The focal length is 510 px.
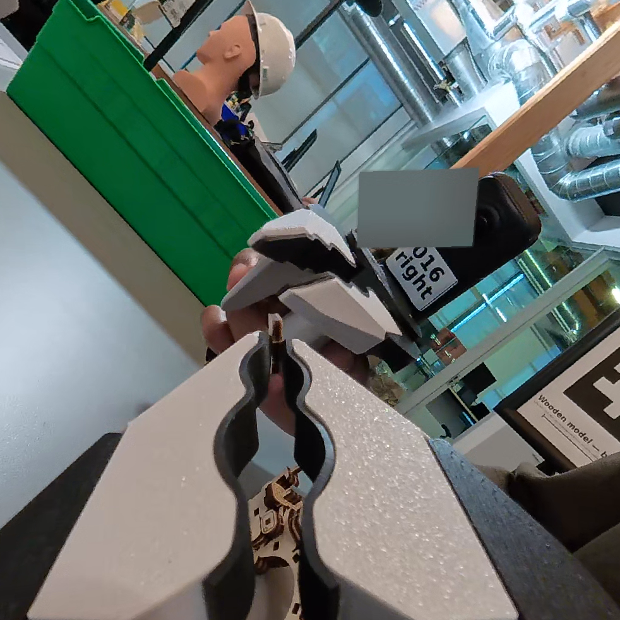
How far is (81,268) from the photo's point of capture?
0.318 metres

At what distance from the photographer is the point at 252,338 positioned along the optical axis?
0.126 meters

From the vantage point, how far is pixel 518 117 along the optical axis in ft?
9.596

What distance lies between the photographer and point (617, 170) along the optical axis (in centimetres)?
365.5

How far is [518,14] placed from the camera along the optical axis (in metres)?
4.019

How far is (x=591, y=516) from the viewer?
0.396 meters

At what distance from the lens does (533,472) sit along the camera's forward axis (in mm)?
461
